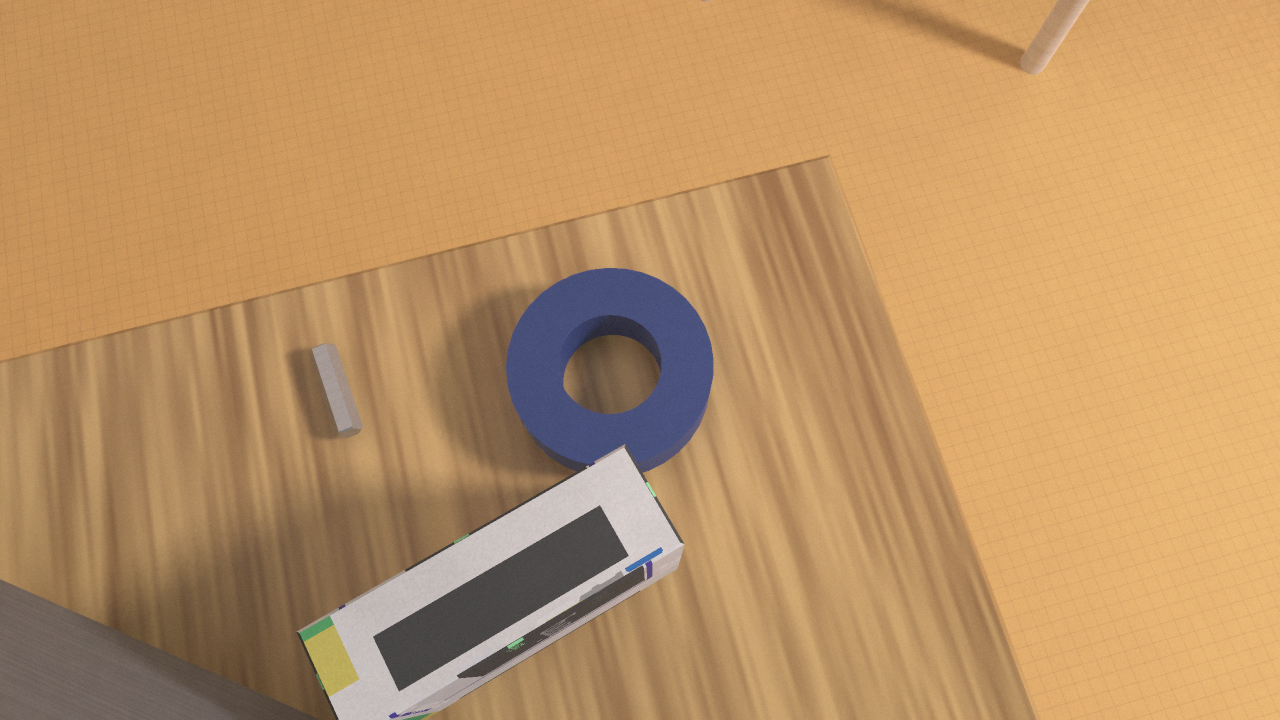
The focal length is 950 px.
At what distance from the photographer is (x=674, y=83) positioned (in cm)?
107.4

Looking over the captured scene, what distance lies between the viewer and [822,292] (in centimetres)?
32.0

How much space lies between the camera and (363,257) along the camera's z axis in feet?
3.325

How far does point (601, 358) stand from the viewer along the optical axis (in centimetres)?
31.4

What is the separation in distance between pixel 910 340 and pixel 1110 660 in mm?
351

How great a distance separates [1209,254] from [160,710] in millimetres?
1077

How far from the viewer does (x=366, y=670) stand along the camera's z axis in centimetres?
22.2

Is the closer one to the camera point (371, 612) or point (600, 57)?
point (371, 612)

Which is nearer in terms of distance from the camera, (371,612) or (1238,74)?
(371,612)

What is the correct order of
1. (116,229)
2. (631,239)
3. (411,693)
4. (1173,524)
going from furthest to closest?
(116,229)
(1173,524)
(631,239)
(411,693)

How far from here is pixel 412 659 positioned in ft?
0.731

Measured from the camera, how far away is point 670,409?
28.9 cm

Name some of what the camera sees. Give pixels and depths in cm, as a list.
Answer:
- box (494,595): 22.7 cm

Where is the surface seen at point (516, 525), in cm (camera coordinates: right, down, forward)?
(-3.0, 4.0, 23.2)

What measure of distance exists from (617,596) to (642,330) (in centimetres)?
8.5

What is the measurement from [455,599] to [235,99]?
1005 millimetres

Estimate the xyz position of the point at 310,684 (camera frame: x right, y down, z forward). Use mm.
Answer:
(-98, 97, 284)

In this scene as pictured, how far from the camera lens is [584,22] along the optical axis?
1.100 meters
